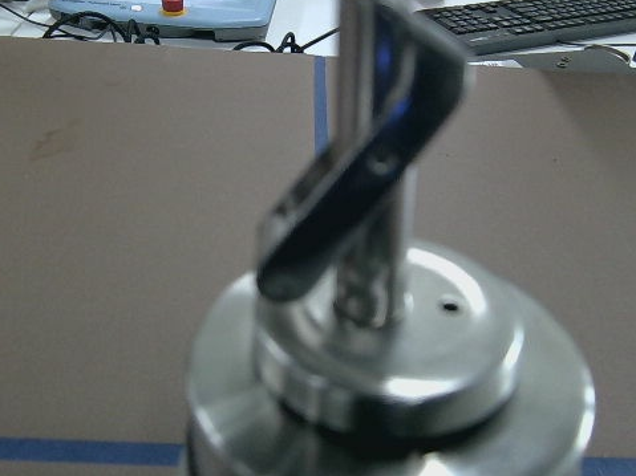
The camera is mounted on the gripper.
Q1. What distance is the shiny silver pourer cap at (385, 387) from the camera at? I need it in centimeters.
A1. Approx. 13.7 centimeters

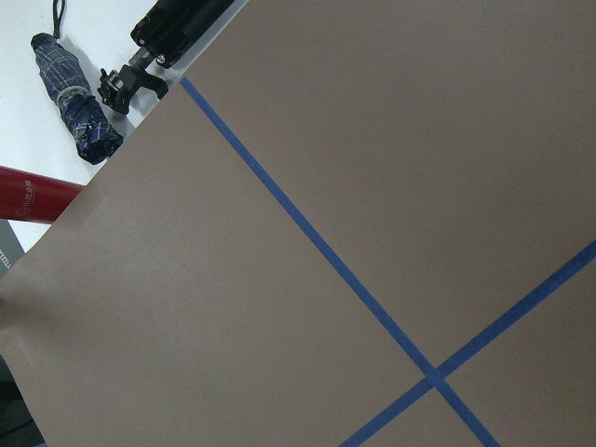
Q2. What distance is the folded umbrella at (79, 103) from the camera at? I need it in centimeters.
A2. Approx. 61.1 centimeters

